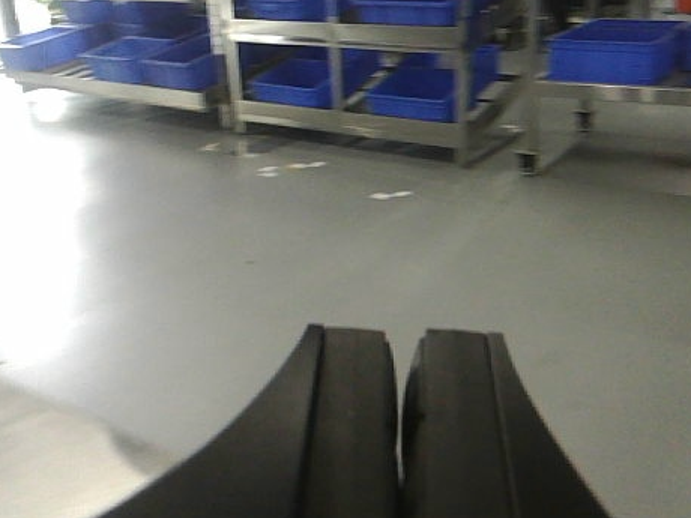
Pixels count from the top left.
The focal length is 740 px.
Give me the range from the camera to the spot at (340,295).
Around 2.054 metres.
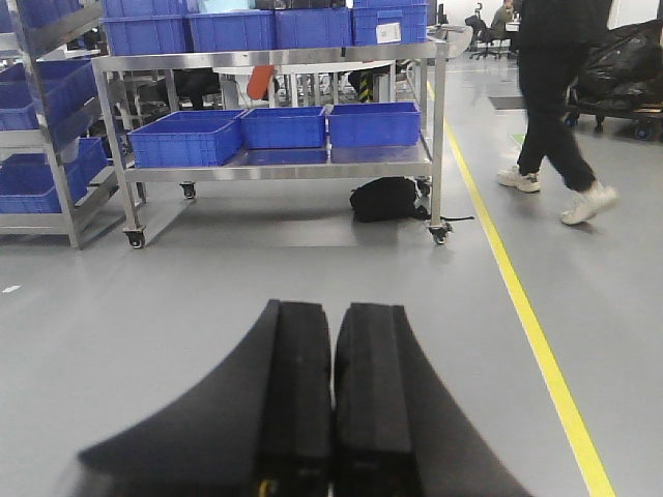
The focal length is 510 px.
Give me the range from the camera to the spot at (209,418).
Around 0.071 metres.
